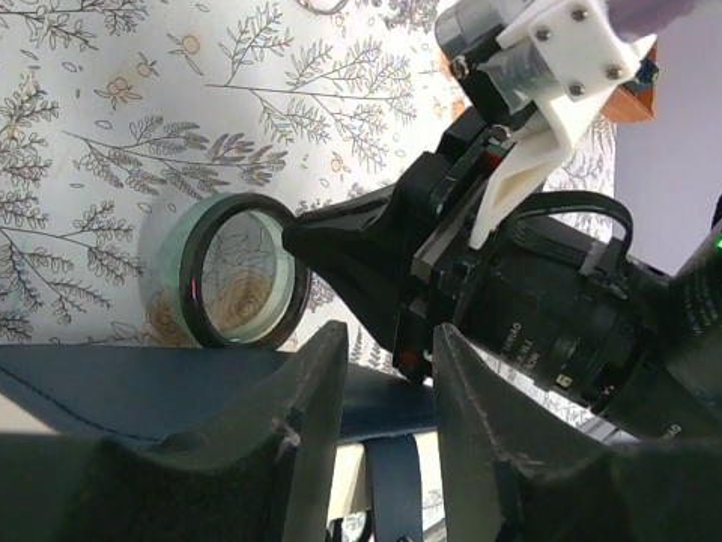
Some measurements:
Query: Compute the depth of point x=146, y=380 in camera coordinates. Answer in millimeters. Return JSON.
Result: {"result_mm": 176}
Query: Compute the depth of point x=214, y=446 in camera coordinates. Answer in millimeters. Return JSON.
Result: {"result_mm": 74}
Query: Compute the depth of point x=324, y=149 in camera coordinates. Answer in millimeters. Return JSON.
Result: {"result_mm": 334}
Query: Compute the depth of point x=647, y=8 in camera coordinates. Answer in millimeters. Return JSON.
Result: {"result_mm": 109}
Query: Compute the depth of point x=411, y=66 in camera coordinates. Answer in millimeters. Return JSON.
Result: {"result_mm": 392}
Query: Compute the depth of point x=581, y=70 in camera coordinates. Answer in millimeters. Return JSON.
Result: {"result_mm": 122}
